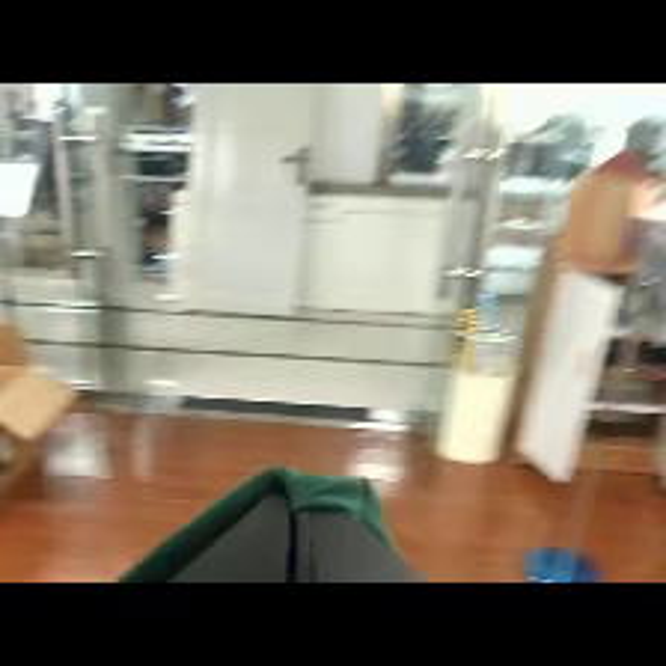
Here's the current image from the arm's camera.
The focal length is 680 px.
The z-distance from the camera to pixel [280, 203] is 2.5 m.
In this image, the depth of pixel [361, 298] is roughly 2.7 m.
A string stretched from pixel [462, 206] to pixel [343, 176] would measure 0.4 m.
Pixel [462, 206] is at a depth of 2.5 m.
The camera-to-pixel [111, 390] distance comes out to 2.8 m.
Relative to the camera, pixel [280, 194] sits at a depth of 2.5 m.
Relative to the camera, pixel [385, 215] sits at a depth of 2.5 m.
